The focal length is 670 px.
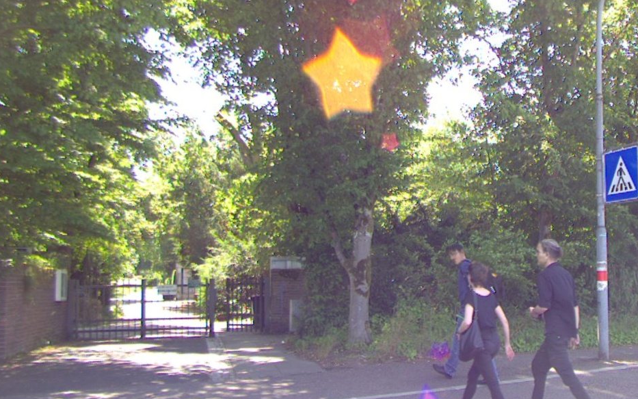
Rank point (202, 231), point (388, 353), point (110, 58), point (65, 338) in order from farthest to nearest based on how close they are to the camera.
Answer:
point (202, 231) > point (65, 338) > point (388, 353) > point (110, 58)

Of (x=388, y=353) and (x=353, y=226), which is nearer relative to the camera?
(x=388, y=353)

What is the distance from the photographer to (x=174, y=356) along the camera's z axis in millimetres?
10455

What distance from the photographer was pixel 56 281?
14859 mm

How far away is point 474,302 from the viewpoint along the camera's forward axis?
6.16 metres

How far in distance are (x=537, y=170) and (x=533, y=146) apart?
55.5 inches

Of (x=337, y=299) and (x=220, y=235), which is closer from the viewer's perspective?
(x=337, y=299)

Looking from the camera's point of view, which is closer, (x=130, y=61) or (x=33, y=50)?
(x=130, y=61)

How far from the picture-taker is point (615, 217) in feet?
43.4

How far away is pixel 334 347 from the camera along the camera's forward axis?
35.0 feet

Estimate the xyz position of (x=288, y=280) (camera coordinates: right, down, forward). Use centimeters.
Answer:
(-70, 194, 1680)

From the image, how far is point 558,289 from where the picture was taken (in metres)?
6.43

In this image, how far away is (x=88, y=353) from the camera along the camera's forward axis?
10916mm

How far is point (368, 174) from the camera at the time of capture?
421 inches

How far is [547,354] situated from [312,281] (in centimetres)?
629

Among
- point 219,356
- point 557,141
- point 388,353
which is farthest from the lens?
point 557,141

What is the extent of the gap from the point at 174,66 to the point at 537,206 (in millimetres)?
7591

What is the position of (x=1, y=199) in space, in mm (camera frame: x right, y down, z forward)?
(-4343, 22, 10087)

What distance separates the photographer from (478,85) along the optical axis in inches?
355

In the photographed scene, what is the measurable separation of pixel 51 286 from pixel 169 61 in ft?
24.3

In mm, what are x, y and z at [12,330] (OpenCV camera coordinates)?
(-4926, 2086, 11705)

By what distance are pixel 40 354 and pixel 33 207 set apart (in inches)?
86.5

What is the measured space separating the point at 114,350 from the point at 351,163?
4.77 meters
